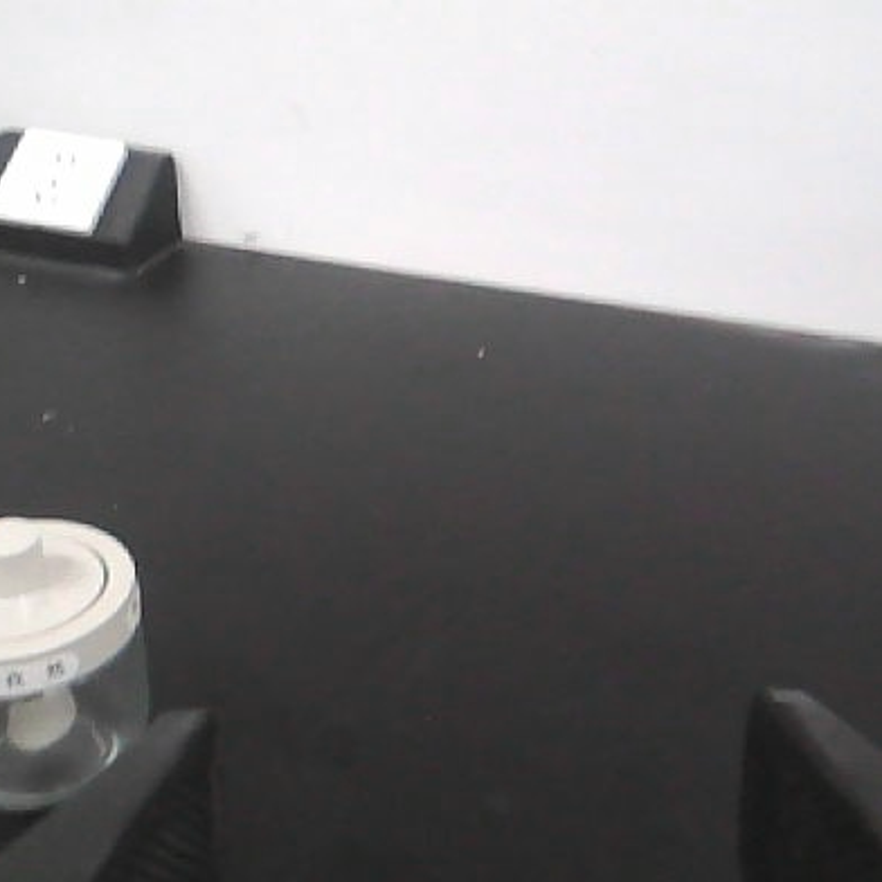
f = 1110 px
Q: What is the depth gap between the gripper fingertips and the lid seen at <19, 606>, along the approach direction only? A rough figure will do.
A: 25 cm from the fingertips.
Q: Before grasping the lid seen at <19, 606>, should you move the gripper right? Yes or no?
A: No.
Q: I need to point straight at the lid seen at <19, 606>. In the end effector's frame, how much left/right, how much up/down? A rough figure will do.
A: Shift 16 cm to the left and 10 cm down.
